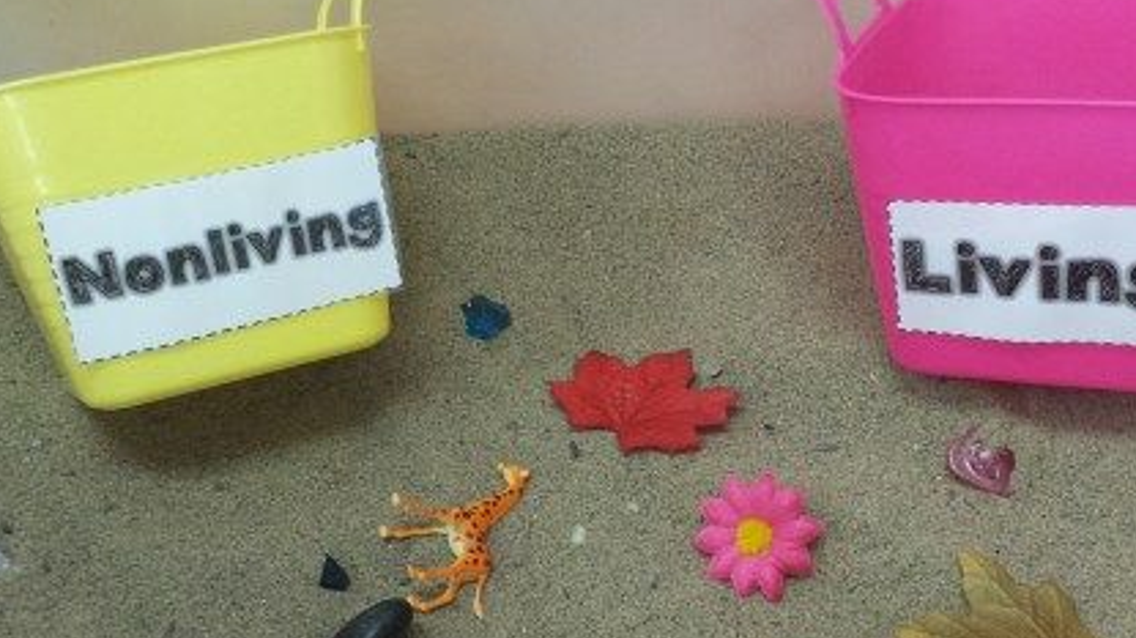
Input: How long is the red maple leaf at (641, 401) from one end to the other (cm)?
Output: I make the red maple leaf at (641, 401) about 6 centimetres.
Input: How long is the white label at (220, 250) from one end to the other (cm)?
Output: I make the white label at (220, 250) about 11 centimetres.
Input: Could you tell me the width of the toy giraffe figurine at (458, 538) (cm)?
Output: Just about 4 centimetres.
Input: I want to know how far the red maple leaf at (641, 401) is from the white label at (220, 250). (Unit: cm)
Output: About 16 centimetres apart.
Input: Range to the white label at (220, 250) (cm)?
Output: 72 centimetres, roughly.
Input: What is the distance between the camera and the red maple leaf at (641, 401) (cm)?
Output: Approximately 79 centimetres.
